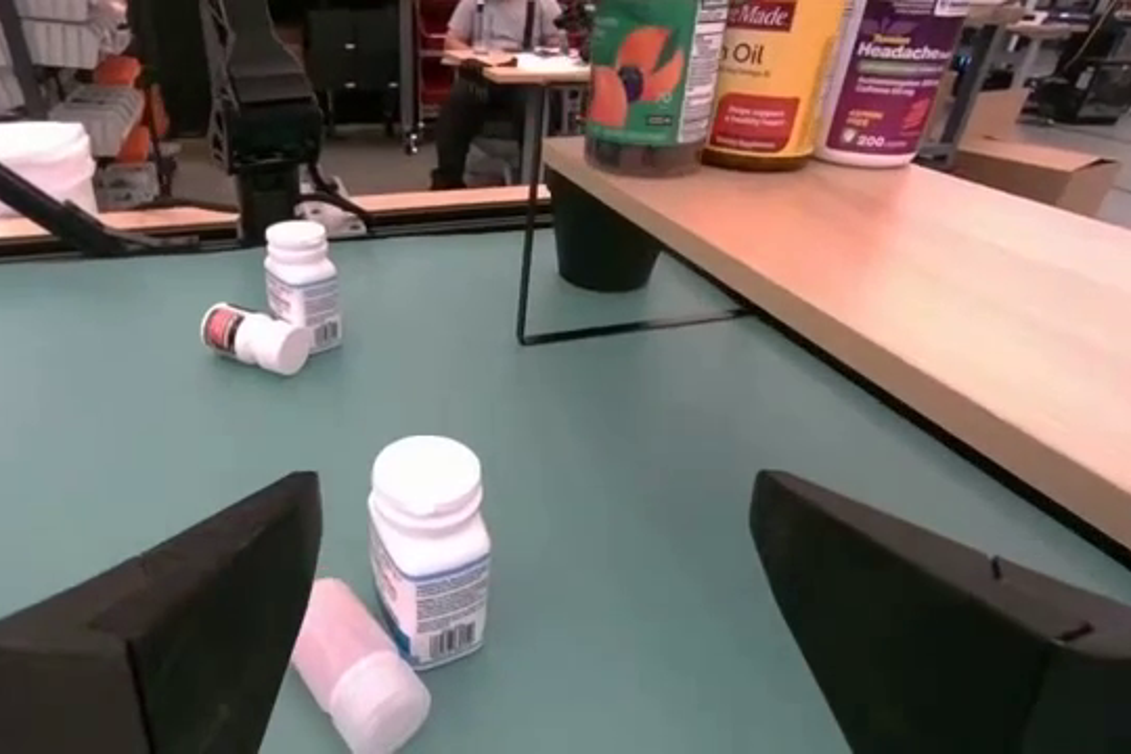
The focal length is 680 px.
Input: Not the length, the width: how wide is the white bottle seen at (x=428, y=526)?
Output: approximately 4.4 cm
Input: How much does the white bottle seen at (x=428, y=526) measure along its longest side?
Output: approximately 8.9 cm
